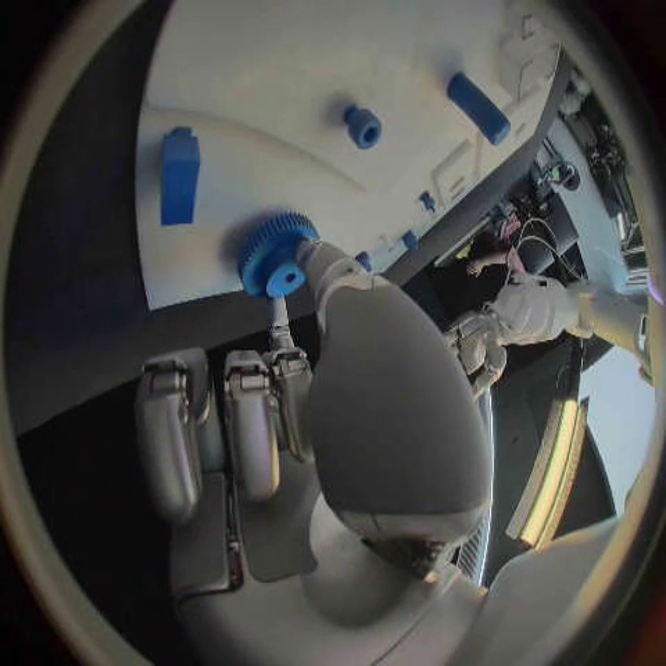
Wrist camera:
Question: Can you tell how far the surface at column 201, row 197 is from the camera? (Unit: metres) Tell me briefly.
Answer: That's 0.071m.

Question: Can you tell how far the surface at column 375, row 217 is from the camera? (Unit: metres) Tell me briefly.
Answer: That's 0.179m.

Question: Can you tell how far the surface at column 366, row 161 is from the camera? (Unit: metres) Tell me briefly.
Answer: That's 0.100m.

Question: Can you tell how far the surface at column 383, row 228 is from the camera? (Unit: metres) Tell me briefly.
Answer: That's 0.211m.

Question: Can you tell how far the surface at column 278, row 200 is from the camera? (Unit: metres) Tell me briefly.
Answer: That's 0.102m.

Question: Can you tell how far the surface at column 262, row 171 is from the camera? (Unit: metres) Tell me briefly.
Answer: That's 0.080m.

